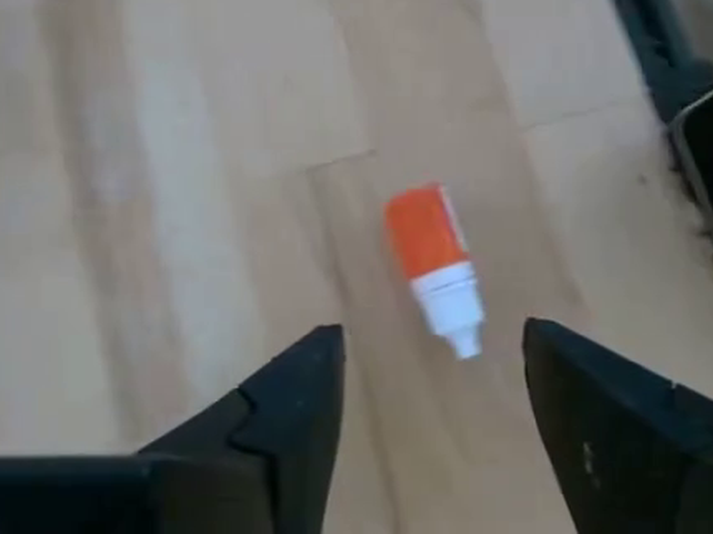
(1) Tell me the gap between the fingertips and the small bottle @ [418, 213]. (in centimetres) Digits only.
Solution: 5
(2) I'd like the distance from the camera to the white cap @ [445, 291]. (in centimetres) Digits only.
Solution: 15
